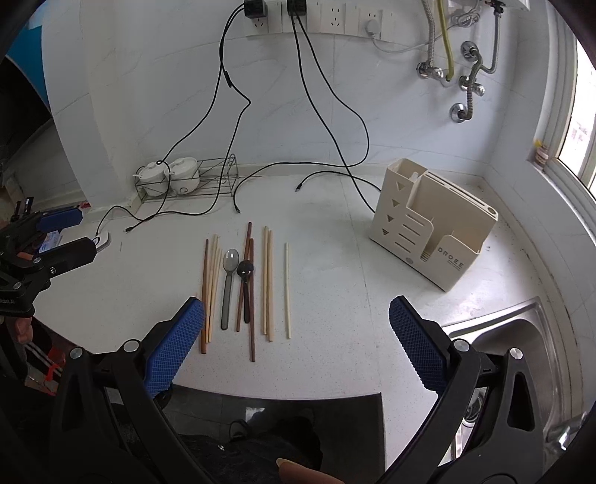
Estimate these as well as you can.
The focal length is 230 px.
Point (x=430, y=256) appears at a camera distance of 37 cm.
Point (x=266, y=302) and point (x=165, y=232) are 32 cm apart.
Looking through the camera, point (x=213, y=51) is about 39 cm away.
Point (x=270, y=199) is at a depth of 57 cm.
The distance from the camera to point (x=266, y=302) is 37 cm.
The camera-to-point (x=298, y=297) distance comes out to 38 cm.
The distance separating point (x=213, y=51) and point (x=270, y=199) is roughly 42 cm.
